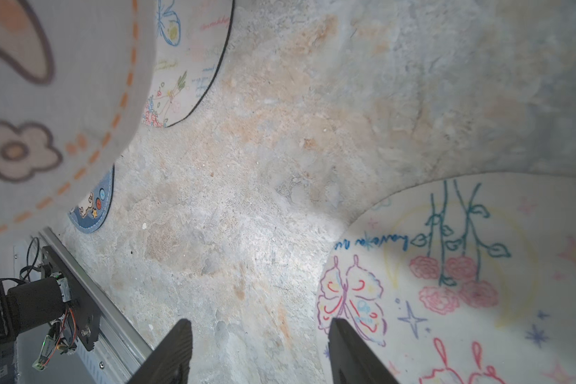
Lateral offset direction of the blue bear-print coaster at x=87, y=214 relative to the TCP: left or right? left
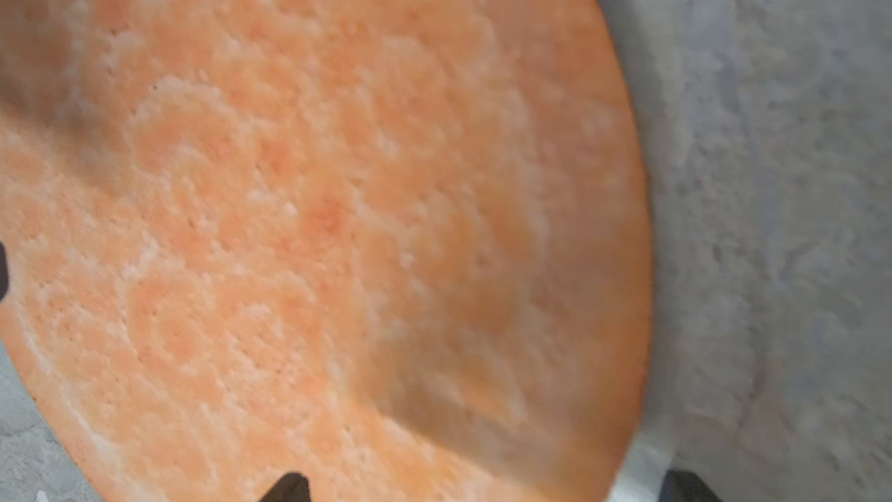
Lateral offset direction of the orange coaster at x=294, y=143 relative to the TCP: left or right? left
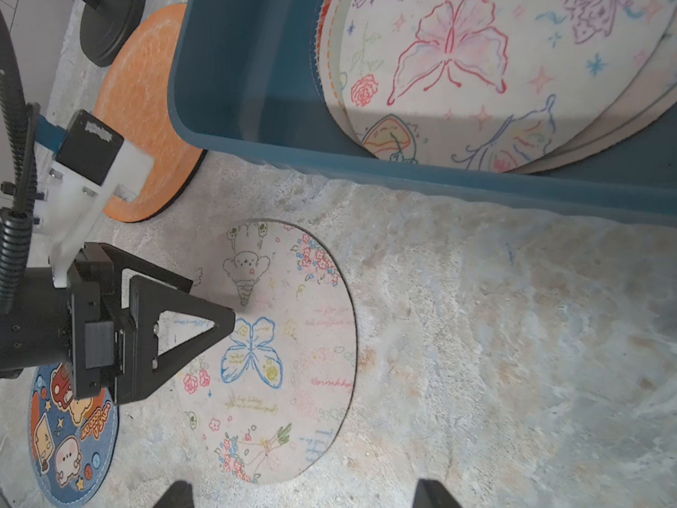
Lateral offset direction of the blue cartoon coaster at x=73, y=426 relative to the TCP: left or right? left
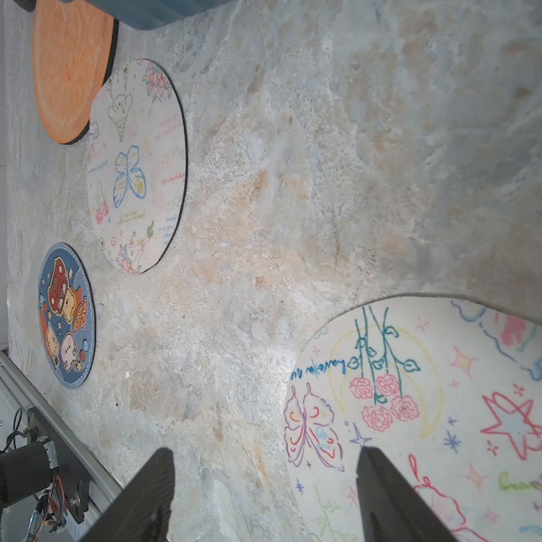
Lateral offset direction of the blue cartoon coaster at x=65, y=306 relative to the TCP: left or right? left
